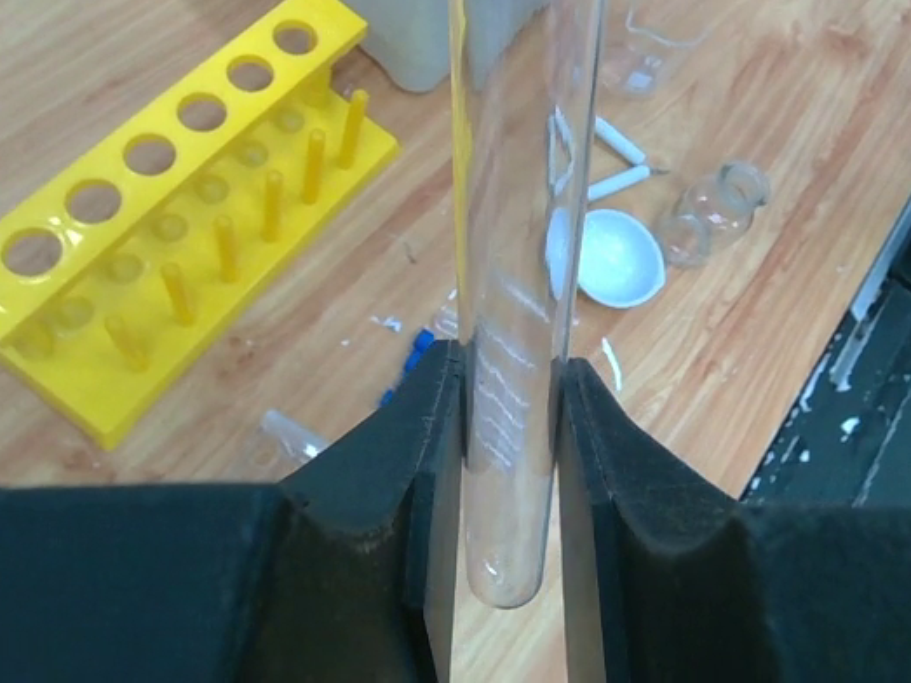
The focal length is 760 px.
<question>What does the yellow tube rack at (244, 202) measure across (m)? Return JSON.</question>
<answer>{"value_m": 0.109}</answer>
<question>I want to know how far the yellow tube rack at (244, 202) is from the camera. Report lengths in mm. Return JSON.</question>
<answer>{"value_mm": 420}</answer>
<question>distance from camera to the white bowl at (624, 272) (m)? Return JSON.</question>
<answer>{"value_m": 0.474}</answer>
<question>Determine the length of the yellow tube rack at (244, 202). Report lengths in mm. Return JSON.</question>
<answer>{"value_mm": 241}</answer>
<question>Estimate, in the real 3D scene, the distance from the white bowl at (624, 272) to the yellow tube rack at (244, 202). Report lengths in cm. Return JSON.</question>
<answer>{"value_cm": 23.0}</answer>
